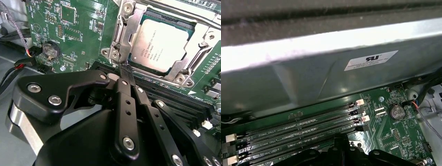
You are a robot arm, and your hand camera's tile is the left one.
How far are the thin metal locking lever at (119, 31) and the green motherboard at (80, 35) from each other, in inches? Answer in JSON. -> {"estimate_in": 1.8}
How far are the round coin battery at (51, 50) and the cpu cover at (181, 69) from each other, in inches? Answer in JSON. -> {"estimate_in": 5.7}
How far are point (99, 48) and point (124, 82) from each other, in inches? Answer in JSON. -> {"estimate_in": 2.1}
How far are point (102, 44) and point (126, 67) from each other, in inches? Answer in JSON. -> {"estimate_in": 1.4}
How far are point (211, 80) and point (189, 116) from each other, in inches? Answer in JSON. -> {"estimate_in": 2.1}
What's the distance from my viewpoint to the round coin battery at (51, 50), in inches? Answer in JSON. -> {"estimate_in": 6.7}
